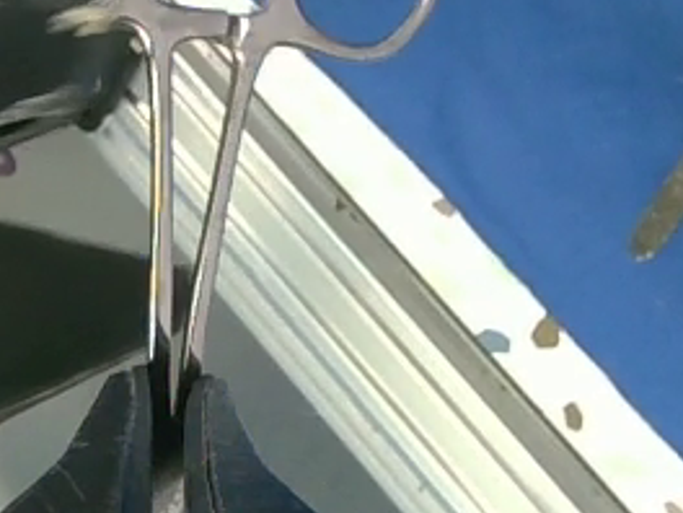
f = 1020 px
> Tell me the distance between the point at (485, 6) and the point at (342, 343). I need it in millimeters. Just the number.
191
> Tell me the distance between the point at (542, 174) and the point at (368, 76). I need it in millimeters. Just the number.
78
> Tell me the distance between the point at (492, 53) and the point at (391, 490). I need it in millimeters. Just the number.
244
